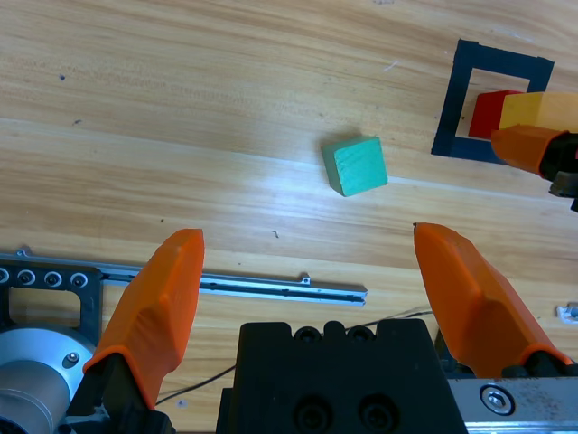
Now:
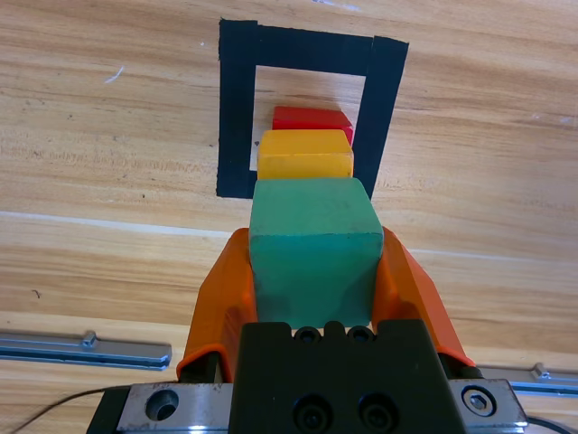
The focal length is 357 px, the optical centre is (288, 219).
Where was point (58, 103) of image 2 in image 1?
[348, 81]
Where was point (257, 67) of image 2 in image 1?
[473, 69]
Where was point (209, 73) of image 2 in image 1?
[445, 70]
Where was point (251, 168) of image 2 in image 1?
[456, 135]
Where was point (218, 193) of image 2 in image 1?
[432, 152]
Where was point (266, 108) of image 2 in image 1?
[473, 95]
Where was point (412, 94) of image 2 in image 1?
[552, 92]
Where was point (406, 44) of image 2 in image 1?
[553, 63]
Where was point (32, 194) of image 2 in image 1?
[305, 146]
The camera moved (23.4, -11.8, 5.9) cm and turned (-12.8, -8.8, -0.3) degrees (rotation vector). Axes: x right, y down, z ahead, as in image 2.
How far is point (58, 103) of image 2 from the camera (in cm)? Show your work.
Match in image 1: (348, 81)
Lens distortion: small
With the camera's turn undone = (348, 81) rotated by (12.8, 8.8, 0.3) degrees = (419, -30)
Disparity in x = 419 - 58 = 361 px
Pixels from centre = 419 - 288 = 131 px
Depth = (focal length × move right - pixels from centre × move ahead) / disparity = (357 × 23.4 - 131 × 5.9) / 361 = (8353.8 - 772.9) / 361 = 7580.9 / 361 = 21.0 cm
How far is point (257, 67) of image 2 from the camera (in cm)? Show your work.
Match in image 1: (473, 69)
Lens distortion: small
With the camera's turn undone = (473, 69) rotated by (12.8, 8.8, 0.3) degrees = (585, -60)
Disparity in x = 585 - 257 = 328 px
Pixels from centre = 585 - 288 = 297 px
Depth = (focal length × move right - pixels from centre × move ahead) / disparity = (357 × 23.4 - 297 × 5.9) / 328 = (8353.8 - 1752.3) / 328 = 6601.5 / 328 = 20.1 cm
